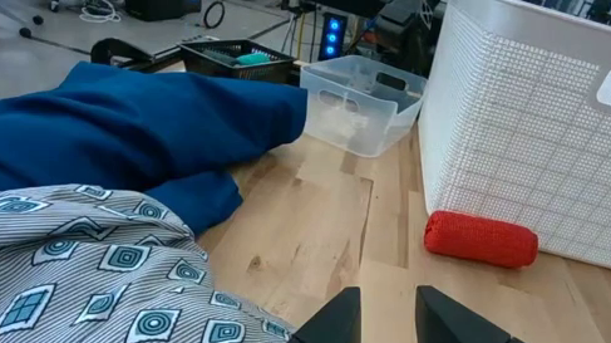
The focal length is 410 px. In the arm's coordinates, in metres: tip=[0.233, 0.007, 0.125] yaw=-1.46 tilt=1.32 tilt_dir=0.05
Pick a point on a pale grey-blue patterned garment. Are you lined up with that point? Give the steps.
Pale grey-blue patterned garment: pixel (87, 289)
Spot straight below the gripper: below the image
Offset right in the image ≈ -0.110 m
Offset up in the image ≈ 0.042 m
Image right, in the arm's axes = (cos(yaw), sin(yaw)) = (cos(-1.46), sin(-1.46)) = (0.111, -0.994)
Image up, in the arm's axes = (-sin(yaw), cos(yaw)) = (0.994, 0.111)
Move = offset right * image right + offset up * image up = -0.110 * (0.111, -0.994) + 0.042 * (0.994, 0.111) = (0.030, 0.114) m
New position = tip + move = (0.233, 0.007) + (0.030, 0.114) = (0.263, 0.121) m
Length of the move = sqrt(0.030^2 + 0.114^2) = 0.118 m
Lined up (within 0.02 m)? 0.118 >= 0.02, so no
